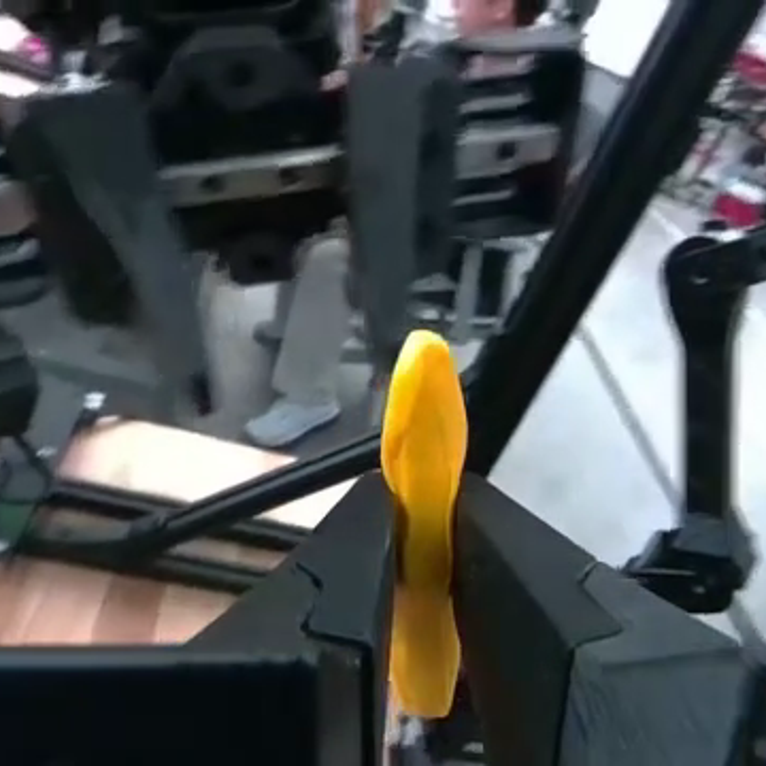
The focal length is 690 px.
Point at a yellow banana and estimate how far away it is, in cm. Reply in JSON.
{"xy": [424, 511], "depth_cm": 9.9}
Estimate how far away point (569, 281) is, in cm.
39.9
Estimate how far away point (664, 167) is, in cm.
36.5
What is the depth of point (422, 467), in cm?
9.9
